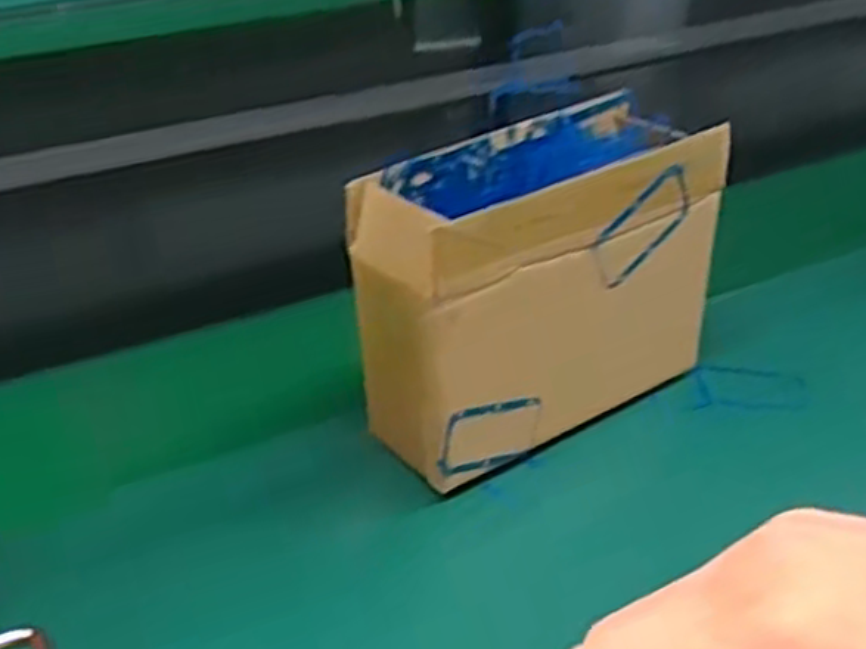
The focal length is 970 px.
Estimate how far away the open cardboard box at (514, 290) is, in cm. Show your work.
Endpoints: (373, 434), (729, 126)
Real size ~ 25.2 cm
Size in pixels = sqrt((729 - 373)**2 + (434 - 126)**2) = 471 px
Distance = focal length * real size / size in pixels = 970 * 25.2 / 471 = 51.9 cm
